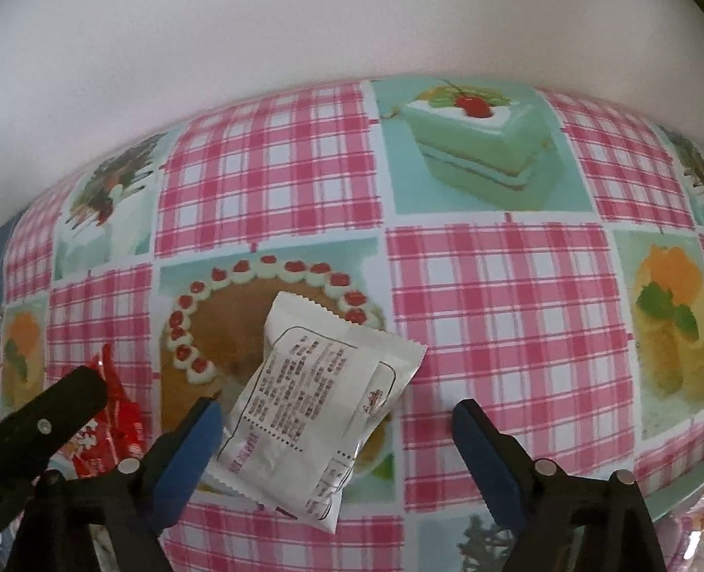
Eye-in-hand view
Depth reading at the surface at (230, 371) in centimetres? Roughly is fine.
Answer:
around 13 cm
Depth reading at the white snack packet at (314, 408) in centimetres? Roughly is fine.
Answer:
around 11 cm
Depth reading at the surface at (180, 334) in centimetres? Roughly is fine.
Answer:
around 14 cm
Depth reading at the red snack packet at (116, 428) in centimetres? Roughly is fine.
Answer:
around 10 cm
Depth reading at the surface at (106, 325) in centimetres? Roughly is fine.
Answer:
around 14 cm
